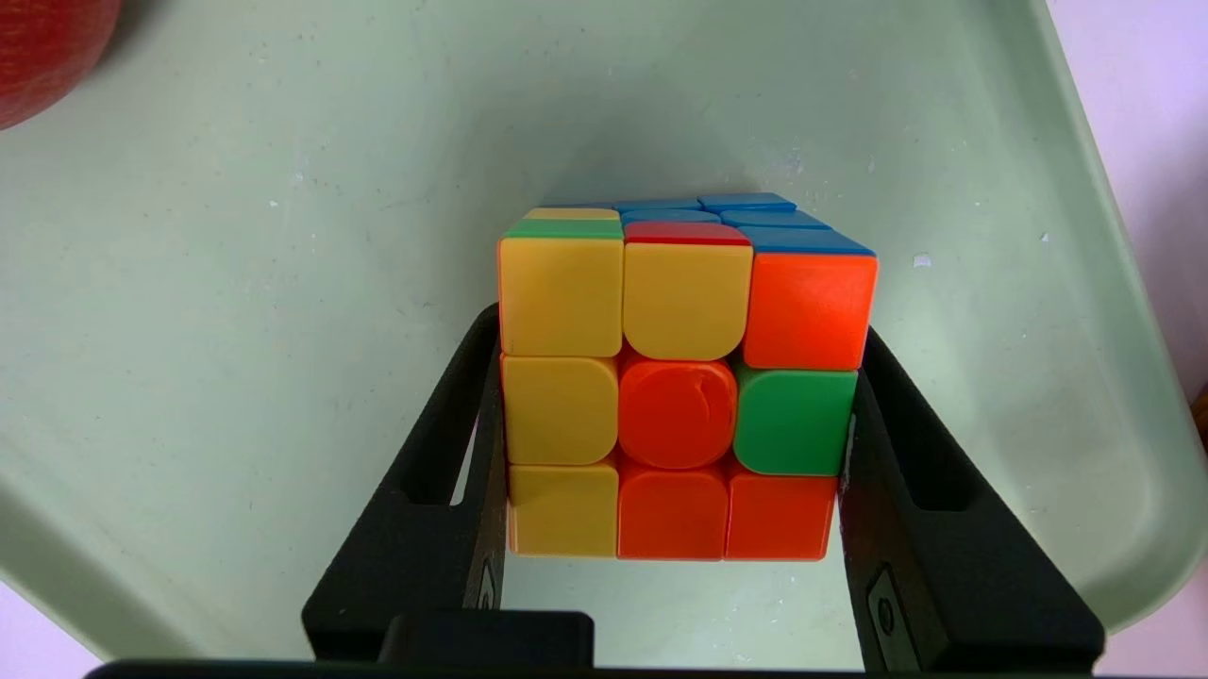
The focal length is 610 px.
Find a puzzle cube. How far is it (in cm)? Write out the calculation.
Location: (685, 257)
Opposite edges: (624, 289), (748, 293)
Apparent span = √((748 − 624)² + (293 − 289)²) = 124 px
Real span ≈ 2.0 cm
Depth = focal length × real span ÷ apparent span = 610 × 2.0 ÷ 124 = 9.8 cm
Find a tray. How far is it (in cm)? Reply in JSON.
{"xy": [266, 191], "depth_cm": 13.6}
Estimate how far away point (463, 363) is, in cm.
10.7
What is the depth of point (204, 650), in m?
0.172
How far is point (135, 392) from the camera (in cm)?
14.8
